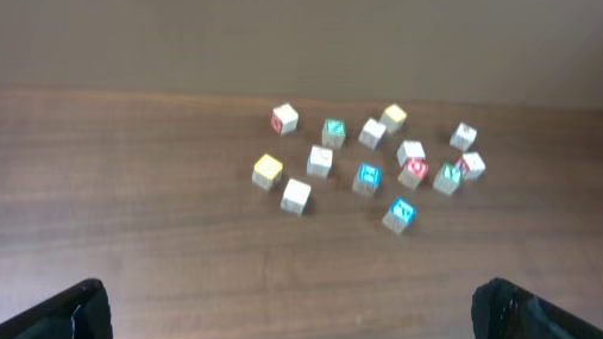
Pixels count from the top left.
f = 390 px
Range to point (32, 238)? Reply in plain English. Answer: From the lens, point (32, 238) is about 17.0 inches away.
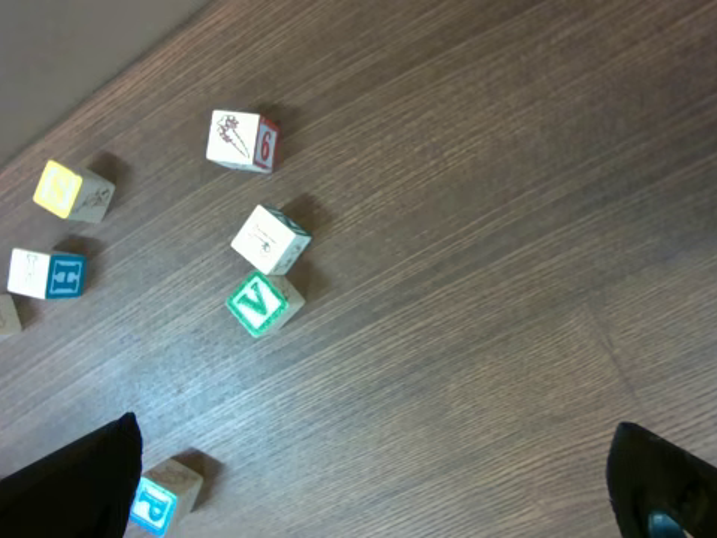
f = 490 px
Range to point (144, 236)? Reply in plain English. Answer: From the lens, point (144, 236) is about 13.2 inches away.
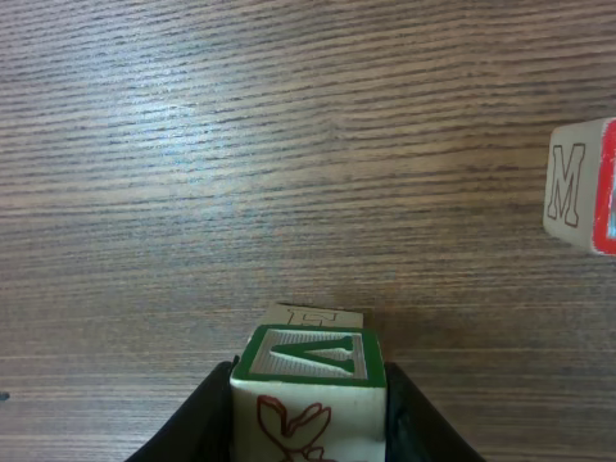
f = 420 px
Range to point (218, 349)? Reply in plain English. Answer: From the lens, point (218, 349) is about 5.8 inches away.
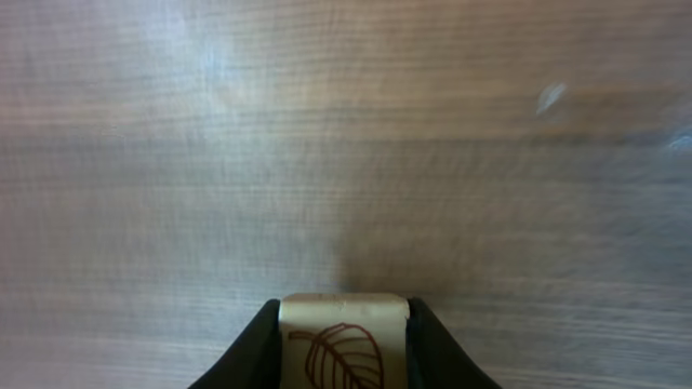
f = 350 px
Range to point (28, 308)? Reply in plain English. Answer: From the lens, point (28, 308) is about 6.0 inches away.
